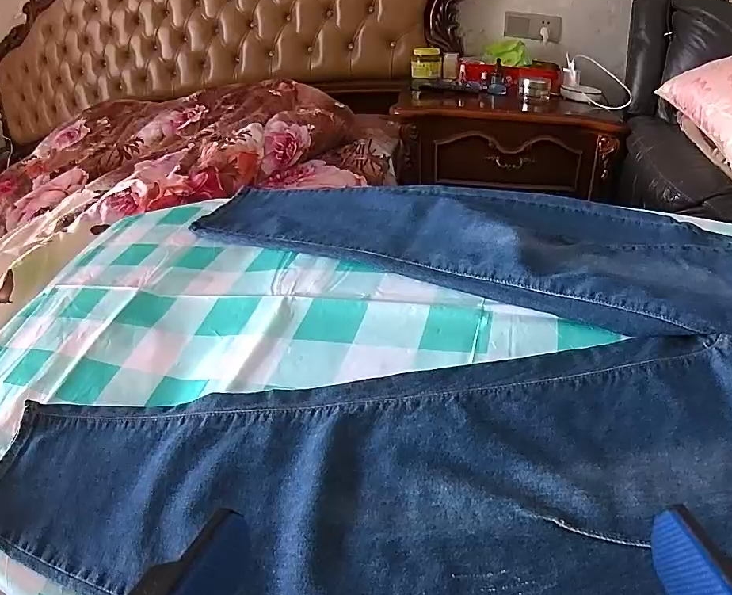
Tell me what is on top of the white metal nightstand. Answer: The nightstand is dark brown and looks wooden; it holds jars, small bottles and a red container.
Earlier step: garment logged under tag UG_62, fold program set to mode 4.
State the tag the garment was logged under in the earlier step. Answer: UG_62
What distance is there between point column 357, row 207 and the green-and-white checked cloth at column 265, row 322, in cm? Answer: 23.5 cm
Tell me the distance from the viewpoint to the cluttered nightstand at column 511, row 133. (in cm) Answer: 110.7 cm
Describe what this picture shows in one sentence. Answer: A pair of blue jeans is spread out on a green-and-white checked cloth, with a floral blanket, a tufted headboard and a cluttered nightstand behind it.
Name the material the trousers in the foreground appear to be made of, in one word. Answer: Denim
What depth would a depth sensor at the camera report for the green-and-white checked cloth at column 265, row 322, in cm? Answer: 46.0 cm
